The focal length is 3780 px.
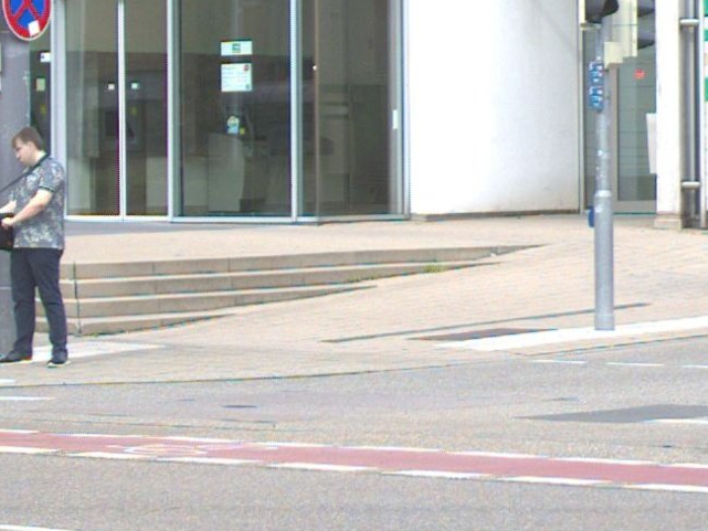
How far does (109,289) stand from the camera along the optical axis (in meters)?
32.6

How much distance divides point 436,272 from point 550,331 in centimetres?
445

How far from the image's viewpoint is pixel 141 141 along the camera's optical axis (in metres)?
47.4

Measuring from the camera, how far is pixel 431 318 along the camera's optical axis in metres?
32.9

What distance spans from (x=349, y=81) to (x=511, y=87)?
2613 mm

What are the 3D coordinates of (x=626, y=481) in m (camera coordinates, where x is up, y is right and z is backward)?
(-0.99, 1.25, -17.38)

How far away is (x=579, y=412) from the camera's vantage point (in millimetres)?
23508

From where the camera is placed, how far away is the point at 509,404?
24.4 metres

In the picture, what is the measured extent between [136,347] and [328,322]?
2.60 meters

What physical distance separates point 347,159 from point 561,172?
3613 mm

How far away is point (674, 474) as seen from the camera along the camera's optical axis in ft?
58.9

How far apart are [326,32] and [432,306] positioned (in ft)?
27.1

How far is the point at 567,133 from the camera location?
43.9 m

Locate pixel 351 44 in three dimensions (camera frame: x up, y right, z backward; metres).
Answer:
(2.39, -0.03, -41.27)

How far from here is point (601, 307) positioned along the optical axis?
111 ft

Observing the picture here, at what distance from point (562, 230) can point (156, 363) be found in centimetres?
1176

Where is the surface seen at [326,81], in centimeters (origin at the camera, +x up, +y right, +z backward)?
(200, -30, -4142)

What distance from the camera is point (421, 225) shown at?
136ft
